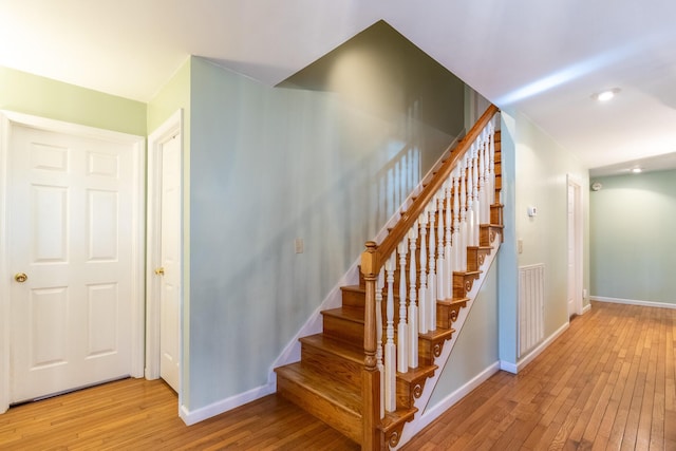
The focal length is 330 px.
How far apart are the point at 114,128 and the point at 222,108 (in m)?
1.09

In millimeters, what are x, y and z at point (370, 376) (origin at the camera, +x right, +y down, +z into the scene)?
(169, 793, 1727)

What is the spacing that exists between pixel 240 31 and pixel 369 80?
1744 millimetres

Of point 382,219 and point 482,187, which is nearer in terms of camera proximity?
point 482,187

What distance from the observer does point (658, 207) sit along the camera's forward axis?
538cm

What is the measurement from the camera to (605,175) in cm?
584

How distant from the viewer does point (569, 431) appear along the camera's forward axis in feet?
6.64

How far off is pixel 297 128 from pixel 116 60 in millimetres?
1260

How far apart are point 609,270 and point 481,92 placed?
526 centimetres

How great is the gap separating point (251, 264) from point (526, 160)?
105 inches

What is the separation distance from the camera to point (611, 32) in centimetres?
178

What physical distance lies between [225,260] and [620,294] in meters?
6.81

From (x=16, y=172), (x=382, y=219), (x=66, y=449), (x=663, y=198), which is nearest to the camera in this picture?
(x=66, y=449)

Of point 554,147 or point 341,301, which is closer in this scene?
point 341,301

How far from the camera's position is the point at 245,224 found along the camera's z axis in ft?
7.65

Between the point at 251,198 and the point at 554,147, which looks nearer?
the point at 251,198

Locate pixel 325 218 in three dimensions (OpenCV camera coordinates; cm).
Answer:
(-10, -6, 284)

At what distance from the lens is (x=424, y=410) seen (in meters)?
2.05

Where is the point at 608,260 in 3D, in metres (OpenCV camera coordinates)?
(4.82, 0.62, 5.85)

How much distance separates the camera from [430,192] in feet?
7.20

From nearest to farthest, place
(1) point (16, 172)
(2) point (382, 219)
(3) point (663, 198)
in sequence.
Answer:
(1) point (16, 172) < (2) point (382, 219) < (3) point (663, 198)

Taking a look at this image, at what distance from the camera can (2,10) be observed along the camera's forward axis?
167 centimetres

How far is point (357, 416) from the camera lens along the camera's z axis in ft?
6.15
